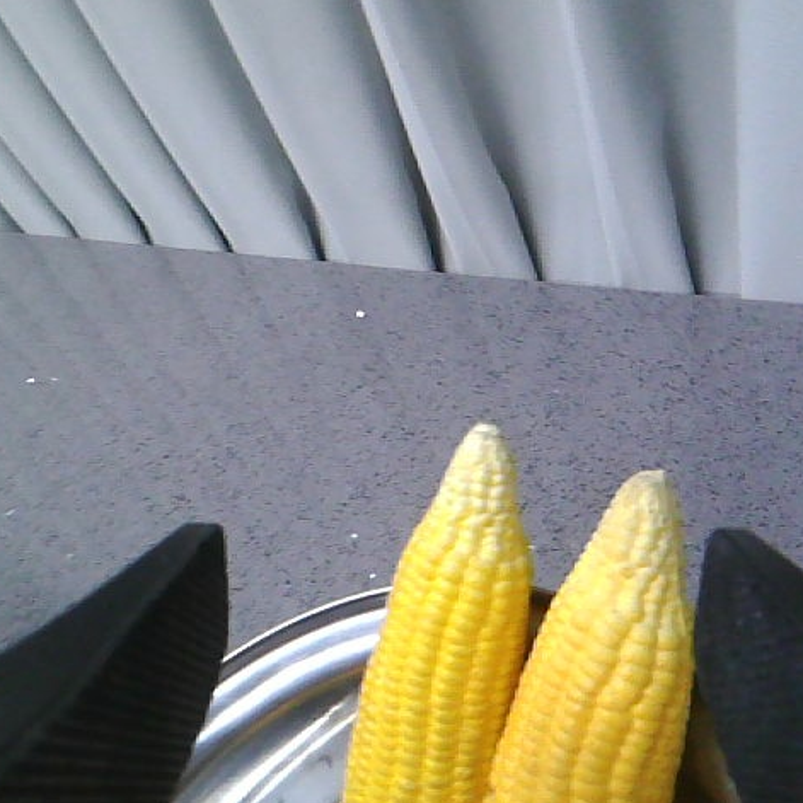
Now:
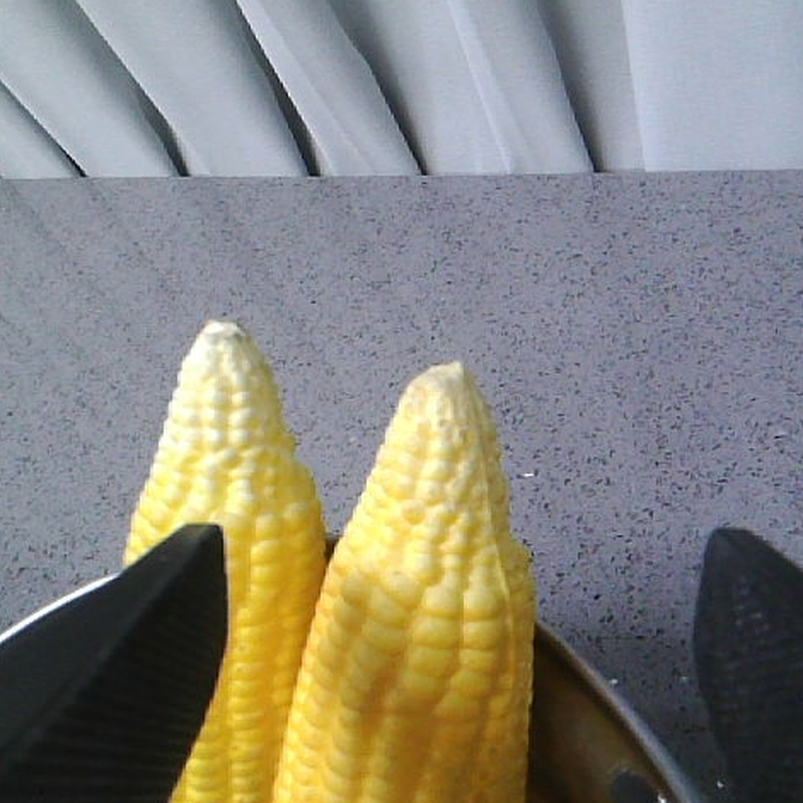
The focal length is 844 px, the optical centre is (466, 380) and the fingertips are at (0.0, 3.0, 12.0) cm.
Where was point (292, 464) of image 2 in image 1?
[520, 528]
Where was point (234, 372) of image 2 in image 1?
[496, 460]
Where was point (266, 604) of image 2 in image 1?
[499, 627]
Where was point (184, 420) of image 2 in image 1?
[459, 490]
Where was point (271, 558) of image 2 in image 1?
[506, 593]
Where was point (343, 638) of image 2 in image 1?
[571, 653]
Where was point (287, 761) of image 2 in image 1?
[513, 740]
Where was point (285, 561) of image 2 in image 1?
[514, 597]
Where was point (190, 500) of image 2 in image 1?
[457, 546]
